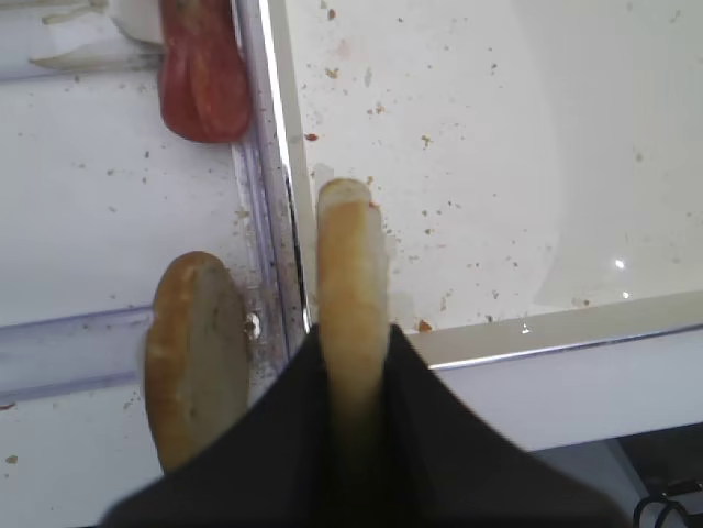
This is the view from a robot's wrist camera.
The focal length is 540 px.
Operator: Which is more close to camera, the point at (x=473, y=18) or the bun halves at pixel (x=349, y=264)?
Robot: The closer one is the bun halves at pixel (x=349, y=264).
Operator: Tell me how far into the scene the point at (x=458, y=340) sits, measured from the camera. Measure in centimetres.
Robot: Approximately 25.3cm.
